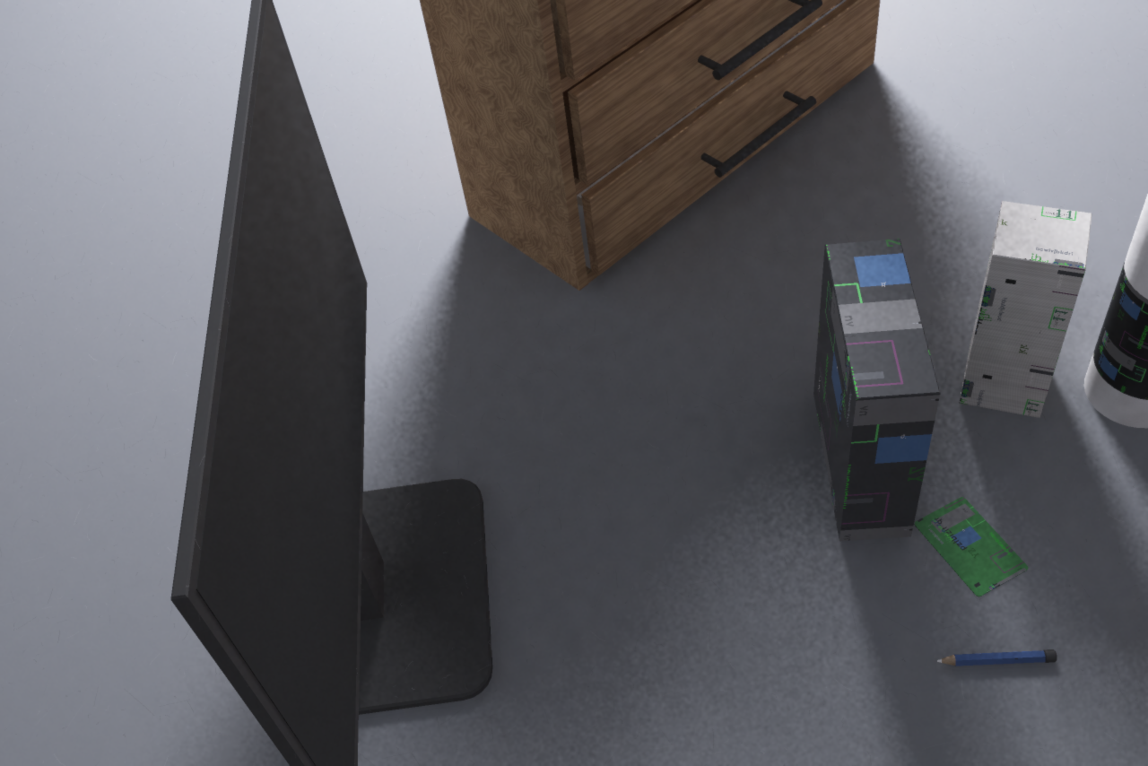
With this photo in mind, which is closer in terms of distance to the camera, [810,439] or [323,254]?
[323,254]

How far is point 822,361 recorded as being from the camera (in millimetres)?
1078

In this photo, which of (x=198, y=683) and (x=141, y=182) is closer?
(x=198, y=683)

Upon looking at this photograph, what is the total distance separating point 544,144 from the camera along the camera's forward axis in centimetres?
115.1

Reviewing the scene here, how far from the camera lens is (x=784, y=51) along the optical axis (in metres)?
1.310

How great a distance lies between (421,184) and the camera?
142.0 centimetres

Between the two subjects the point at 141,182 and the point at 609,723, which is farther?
the point at 141,182

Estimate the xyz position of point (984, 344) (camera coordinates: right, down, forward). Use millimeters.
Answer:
(361, -34, 1070)

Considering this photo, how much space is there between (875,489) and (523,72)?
48.3 cm

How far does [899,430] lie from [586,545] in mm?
301

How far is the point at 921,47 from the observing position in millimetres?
1486

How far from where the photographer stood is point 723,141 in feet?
4.292

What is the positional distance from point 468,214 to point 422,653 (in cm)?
54.8

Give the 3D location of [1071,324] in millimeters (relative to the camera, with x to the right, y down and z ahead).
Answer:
(485, -57, 1185)

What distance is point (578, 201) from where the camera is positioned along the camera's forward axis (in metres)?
1.221

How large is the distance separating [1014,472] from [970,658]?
19.9 centimetres

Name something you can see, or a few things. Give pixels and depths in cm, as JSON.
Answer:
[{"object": "box", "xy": [873, 389], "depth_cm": 90.9}, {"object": "card", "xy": [970, 546], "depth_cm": 104.0}]

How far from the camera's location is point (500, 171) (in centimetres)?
125.2
